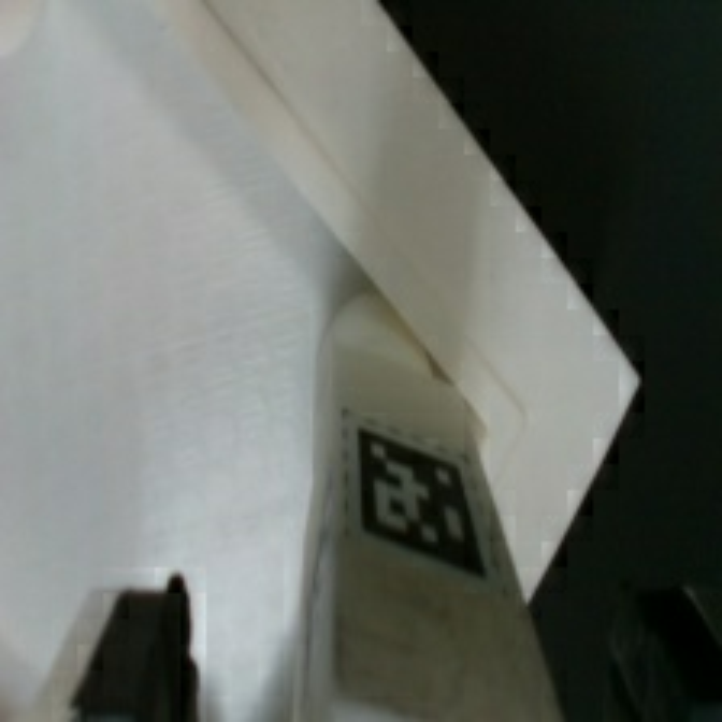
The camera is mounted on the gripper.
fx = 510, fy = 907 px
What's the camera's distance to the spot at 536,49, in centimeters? 13.3 centimeters
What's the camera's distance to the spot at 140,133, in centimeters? 12.9 centimeters
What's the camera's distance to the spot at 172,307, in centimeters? 13.8 centimeters
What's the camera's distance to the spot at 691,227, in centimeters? 14.5 centimeters
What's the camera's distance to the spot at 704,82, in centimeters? 13.8 centimeters
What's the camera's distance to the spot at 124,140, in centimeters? 12.9 centimeters
